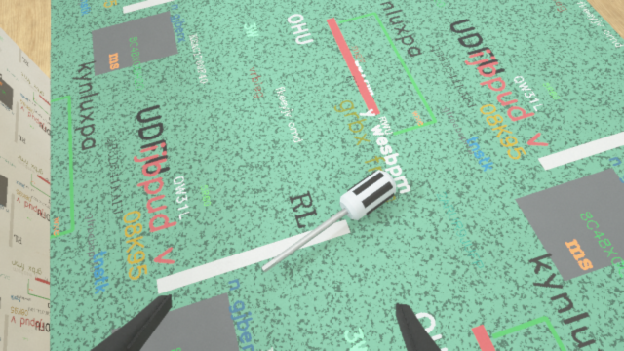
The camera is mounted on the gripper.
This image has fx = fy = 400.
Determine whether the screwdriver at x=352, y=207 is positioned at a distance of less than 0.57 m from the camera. Yep.
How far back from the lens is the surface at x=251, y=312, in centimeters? 27.3 cm.
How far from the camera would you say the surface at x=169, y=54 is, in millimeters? 390 mm.
